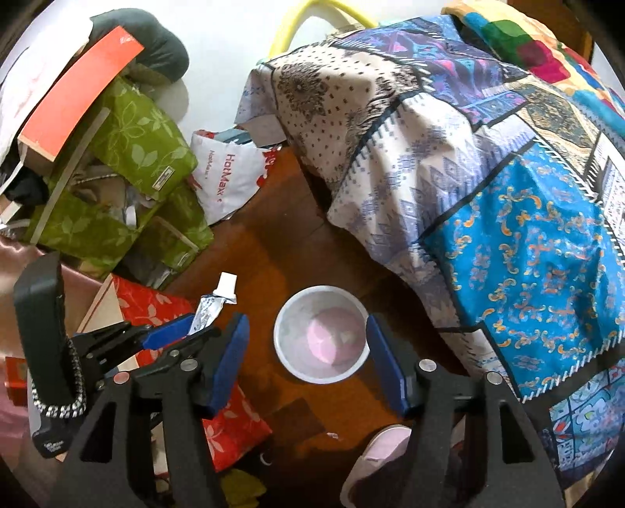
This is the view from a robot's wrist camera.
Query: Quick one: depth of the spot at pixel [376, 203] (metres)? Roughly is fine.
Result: 0.24 metres
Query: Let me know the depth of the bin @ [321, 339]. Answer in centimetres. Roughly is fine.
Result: 56 centimetres
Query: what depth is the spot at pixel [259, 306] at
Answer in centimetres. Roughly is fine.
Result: 66 centimetres
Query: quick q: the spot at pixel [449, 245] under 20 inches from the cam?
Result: Yes
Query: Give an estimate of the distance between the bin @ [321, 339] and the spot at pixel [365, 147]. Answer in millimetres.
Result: 469 millimetres
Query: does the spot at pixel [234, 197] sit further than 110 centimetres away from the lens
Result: No
